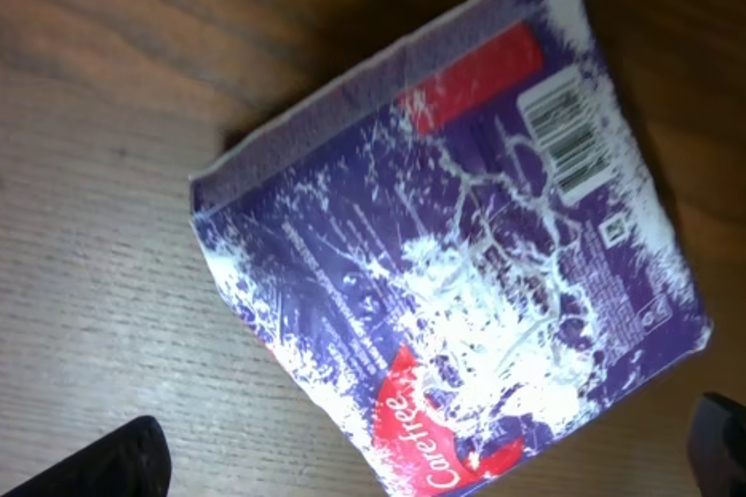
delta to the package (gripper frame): Right 0.5 cm / up 2.3 cm / forward 5.3 cm
